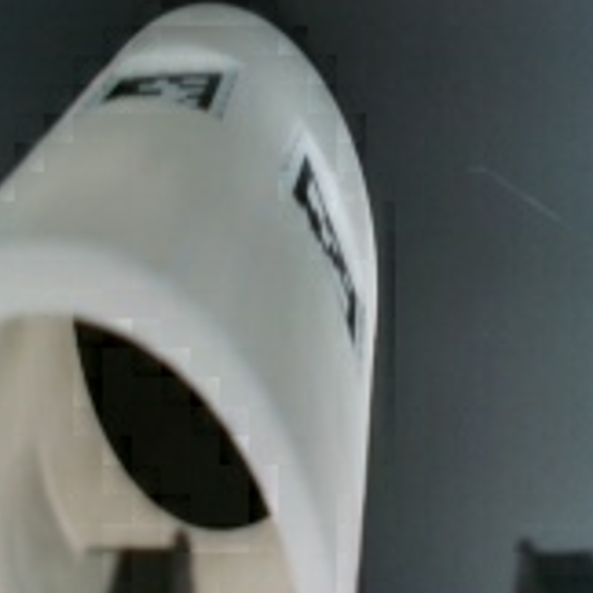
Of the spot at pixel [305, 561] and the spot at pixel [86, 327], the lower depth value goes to the spot at pixel [305, 561].
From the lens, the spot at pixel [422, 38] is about 15.1 centimetres away.
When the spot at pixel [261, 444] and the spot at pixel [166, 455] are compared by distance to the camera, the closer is the spot at pixel [261, 444].
